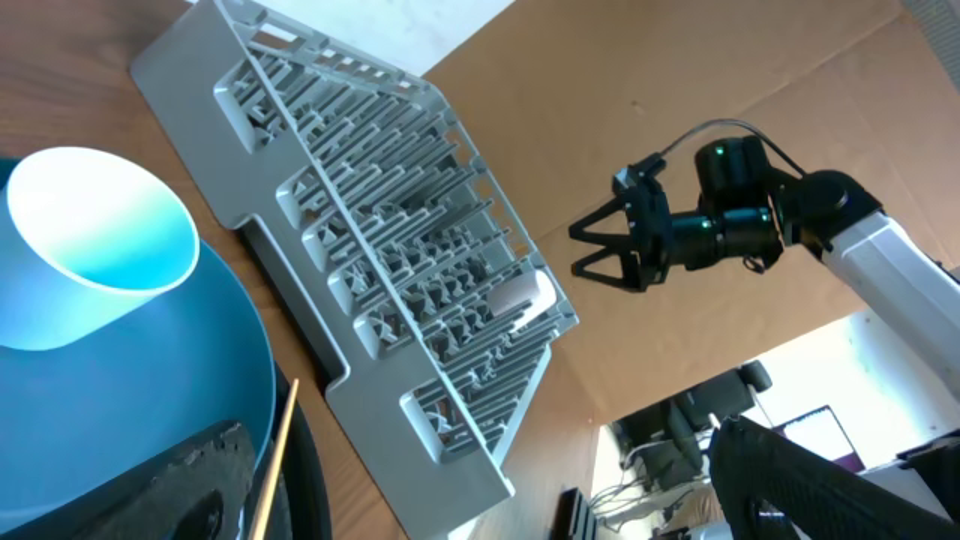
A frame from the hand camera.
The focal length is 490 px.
Trimming the picture strip by strip from its top, does the pale blue cup at (98,230) survive longer than the wooden chopstick at (261,516)? -> no
If you crop this photo a little at a time from the bottom edge, which of the wooden chopstick at (261,516) or the pale blue cup at (98,230) gets cut off first? -> the wooden chopstick
Pushed sideways the long way to the frame's border, which border does the pale blue cup at (98,230) hit, right or left? -> right
In a left-to-right mirrored copy of this picture, which half holds the part of the light blue bowl at (111,396): left or right? -> right
To centre the wooden chopstick at (261,516) in the next shot, should the wrist yaw right or left? -> left
If the photo were rotated 180 degrees, which side of the wooden chopstick at (261,516) would the pale blue cup at (98,230) be on, right or left? -> right
